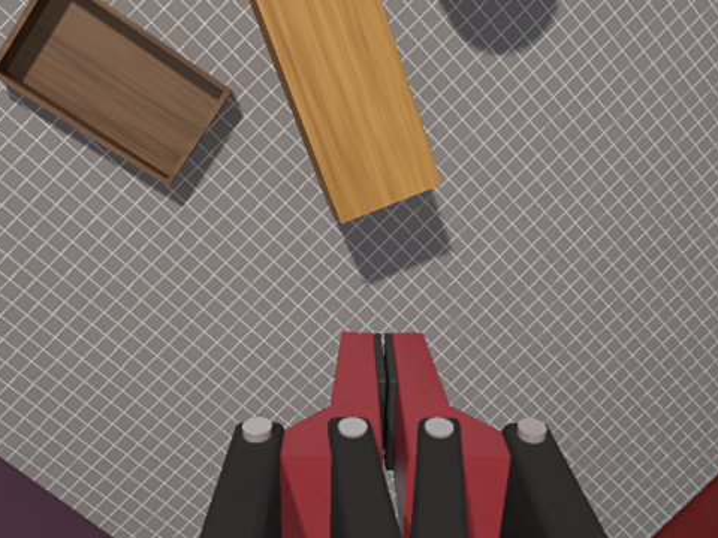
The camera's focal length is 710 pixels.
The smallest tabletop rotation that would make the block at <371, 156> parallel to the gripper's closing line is 68°.
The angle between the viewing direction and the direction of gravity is 16°.
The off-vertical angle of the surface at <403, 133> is 90°.
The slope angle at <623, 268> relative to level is 0°.
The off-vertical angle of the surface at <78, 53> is 90°.
